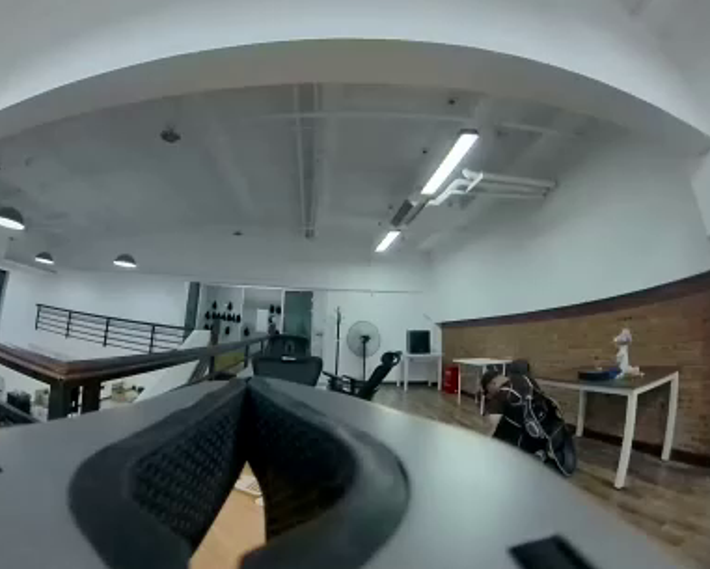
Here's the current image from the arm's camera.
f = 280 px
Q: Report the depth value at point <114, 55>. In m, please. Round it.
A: Point <114, 55> has a depth from the camera of 0.6 m.
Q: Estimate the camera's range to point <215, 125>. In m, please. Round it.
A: The picture puts point <215, 125> at a depth of 2.6 m.
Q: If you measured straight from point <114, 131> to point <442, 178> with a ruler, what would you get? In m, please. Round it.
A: The estimated distance from point <442, 178> to point <114, 131> is 4.0 m.
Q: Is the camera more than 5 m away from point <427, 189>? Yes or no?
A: no
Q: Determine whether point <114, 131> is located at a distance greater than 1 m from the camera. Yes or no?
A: yes
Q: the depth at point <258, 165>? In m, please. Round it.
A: Along the camera's viewing axis, point <258, 165> is 3.5 m out.
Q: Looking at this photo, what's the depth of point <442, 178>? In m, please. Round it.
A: Seen from the camera, point <442, 178> lies at a depth of 3.1 m.
